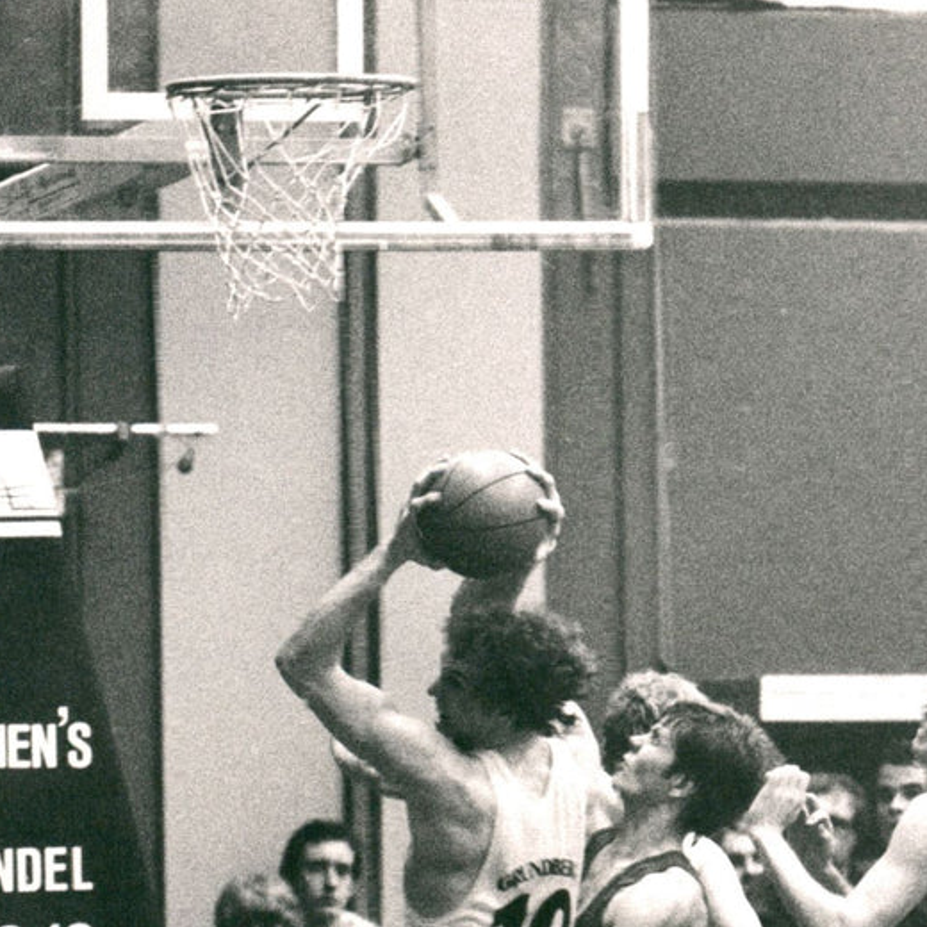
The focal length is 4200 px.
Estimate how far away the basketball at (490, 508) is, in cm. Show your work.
Edge pixels: (415, 522), (547, 522)
Real span: about 26.6 cm
Span in the image = 547 - 415 = 132 px
Distance from the camera = focal length * real span / span in the image = 4200 * 26.6 / 132 = 846.4 cm
